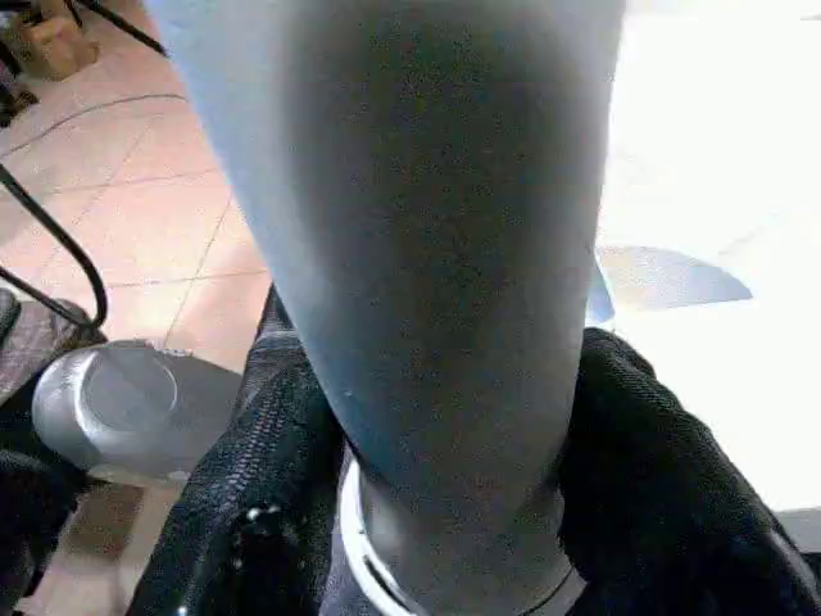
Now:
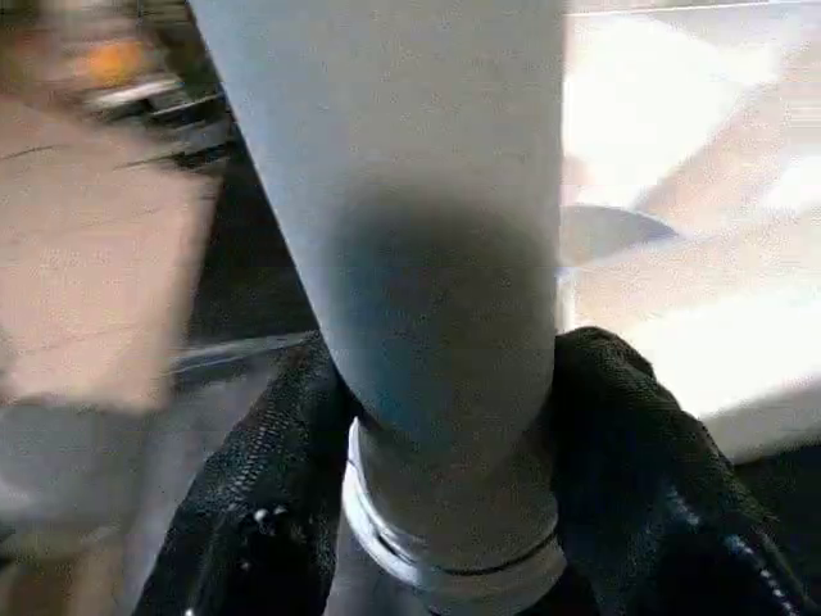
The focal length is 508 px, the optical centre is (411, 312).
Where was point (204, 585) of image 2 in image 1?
on the gripper
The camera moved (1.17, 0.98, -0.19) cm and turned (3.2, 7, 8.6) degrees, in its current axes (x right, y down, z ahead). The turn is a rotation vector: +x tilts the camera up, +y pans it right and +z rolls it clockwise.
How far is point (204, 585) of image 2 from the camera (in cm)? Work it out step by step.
In image 1: it moves with the camera, so can't triangulate
Depth ≈ 5.6 cm
